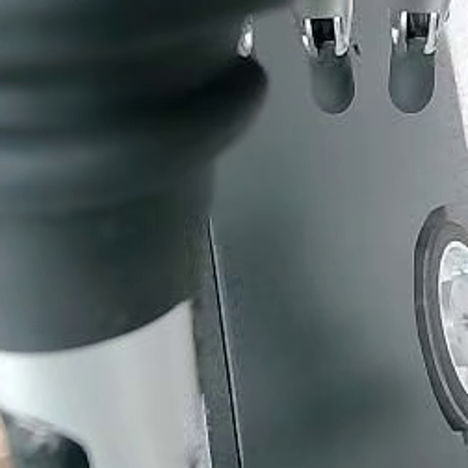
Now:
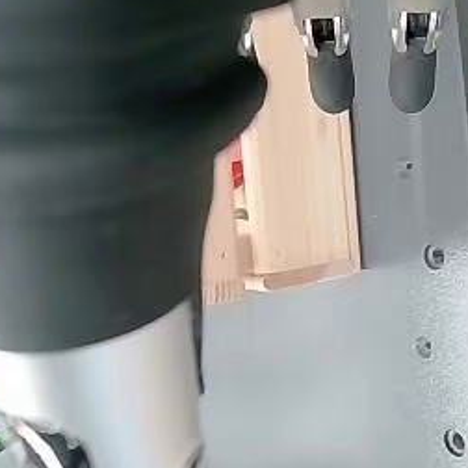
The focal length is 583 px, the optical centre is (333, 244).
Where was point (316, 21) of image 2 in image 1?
on the gripper
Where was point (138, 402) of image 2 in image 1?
on the gripper
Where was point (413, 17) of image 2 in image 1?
on the gripper
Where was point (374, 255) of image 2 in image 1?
hidden
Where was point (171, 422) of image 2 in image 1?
on the gripper
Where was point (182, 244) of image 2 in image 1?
on the gripper
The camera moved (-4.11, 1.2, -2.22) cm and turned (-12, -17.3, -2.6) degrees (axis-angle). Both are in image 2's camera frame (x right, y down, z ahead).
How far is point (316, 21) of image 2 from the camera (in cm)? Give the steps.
Match in image 1: it moves with the camera, so can't triangulate
Depth ≈ 15.4 cm
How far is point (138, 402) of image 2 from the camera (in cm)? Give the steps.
Match in image 1: it moves with the camera, so can't triangulate
Depth ≈ 6.9 cm
